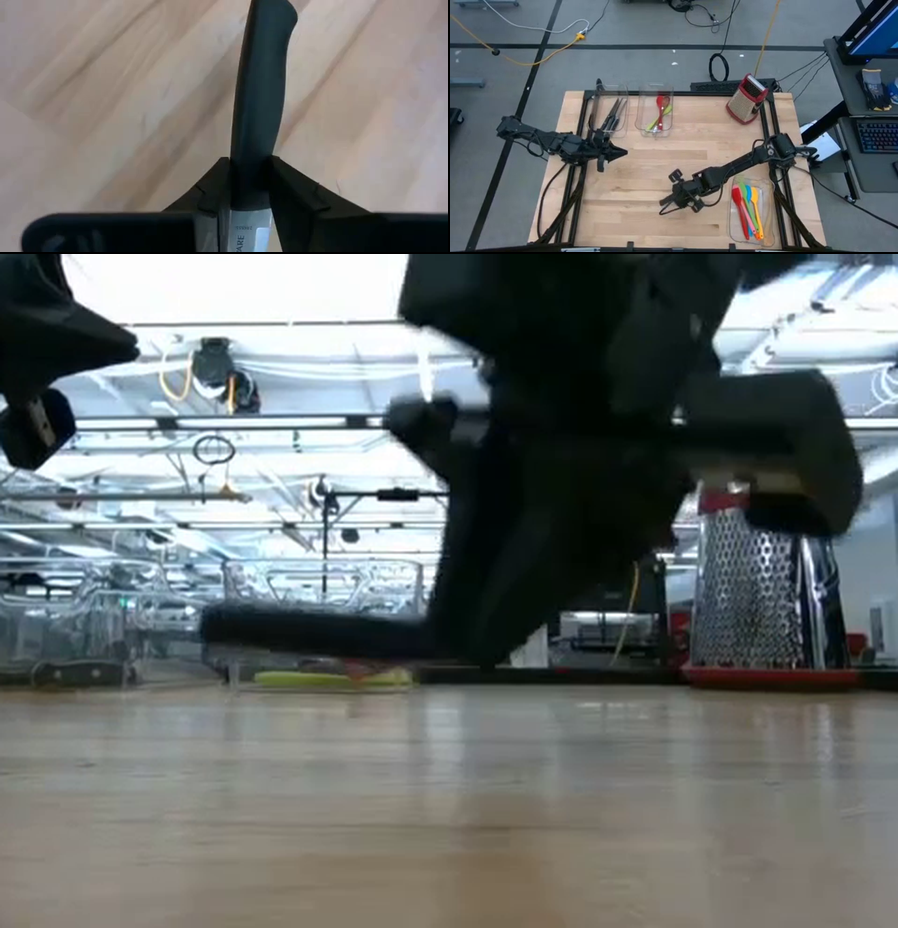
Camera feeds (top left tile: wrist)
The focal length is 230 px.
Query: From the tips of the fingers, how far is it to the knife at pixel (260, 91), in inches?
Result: about 1.4 inches
